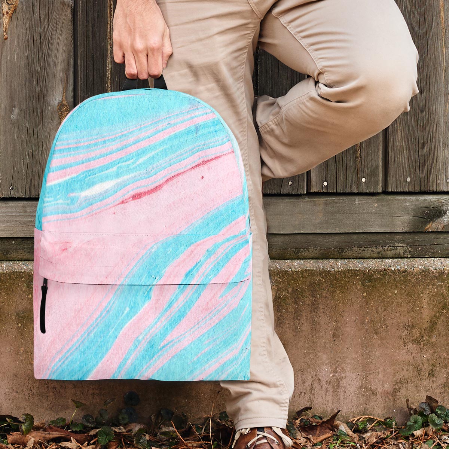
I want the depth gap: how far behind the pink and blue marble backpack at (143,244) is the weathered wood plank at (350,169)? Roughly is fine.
by 388 millimeters
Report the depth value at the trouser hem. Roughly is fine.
I'd estimate 1086 millimeters.
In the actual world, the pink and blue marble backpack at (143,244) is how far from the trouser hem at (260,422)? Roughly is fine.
Close to 339 millimeters.
